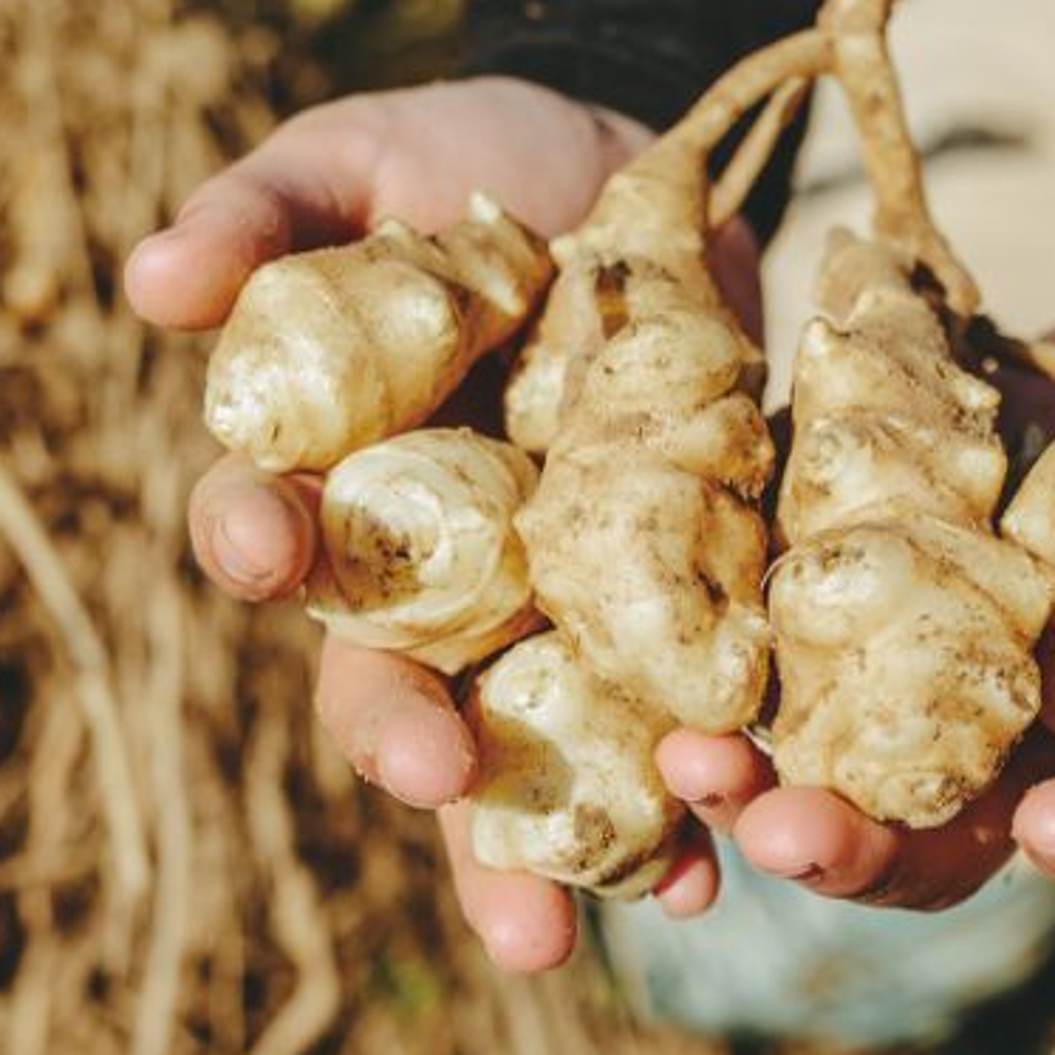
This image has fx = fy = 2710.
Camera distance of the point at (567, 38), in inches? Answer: About 24.7 inches.
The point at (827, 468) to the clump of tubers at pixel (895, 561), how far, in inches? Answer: About 1.1 inches.
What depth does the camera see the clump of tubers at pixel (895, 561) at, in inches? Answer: About 17.3 inches.
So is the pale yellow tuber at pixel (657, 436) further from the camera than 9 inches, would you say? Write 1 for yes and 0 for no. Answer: 1
